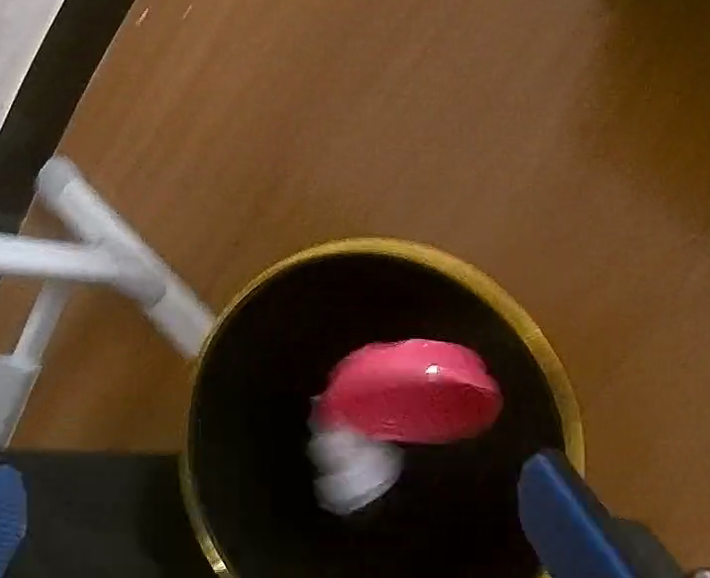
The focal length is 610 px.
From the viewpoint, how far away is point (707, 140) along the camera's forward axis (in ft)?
1.442

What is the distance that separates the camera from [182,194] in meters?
0.731

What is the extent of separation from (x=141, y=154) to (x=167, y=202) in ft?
0.311

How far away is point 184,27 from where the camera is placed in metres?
0.750

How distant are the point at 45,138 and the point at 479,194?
73.7cm

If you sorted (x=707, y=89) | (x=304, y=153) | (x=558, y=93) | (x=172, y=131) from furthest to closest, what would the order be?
1. (x=172, y=131)
2. (x=304, y=153)
3. (x=558, y=93)
4. (x=707, y=89)

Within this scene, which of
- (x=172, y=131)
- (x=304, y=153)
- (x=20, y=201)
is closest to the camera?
(x=304, y=153)

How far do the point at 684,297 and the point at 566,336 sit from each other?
0.355 feet

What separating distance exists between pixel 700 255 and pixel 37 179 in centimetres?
93.7

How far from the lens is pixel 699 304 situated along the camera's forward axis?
17.34 inches

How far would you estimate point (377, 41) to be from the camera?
60.7 cm

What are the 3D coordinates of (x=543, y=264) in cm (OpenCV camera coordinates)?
(16.4, -2.2, 51.3)

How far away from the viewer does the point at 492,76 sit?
1.779ft

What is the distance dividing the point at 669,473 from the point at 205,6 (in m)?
0.754

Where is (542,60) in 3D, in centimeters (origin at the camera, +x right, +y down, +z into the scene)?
(17.7, -20.7, 51.8)

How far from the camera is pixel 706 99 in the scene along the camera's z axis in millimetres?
438

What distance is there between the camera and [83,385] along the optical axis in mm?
802

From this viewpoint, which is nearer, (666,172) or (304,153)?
(666,172)

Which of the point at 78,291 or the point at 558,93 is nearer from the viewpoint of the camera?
the point at 558,93

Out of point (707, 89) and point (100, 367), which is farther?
point (100, 367)

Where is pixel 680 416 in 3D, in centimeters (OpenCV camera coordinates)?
(26.9, 10.1, 44.0)

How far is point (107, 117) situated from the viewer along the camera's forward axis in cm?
81.7

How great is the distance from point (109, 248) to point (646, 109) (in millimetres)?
667
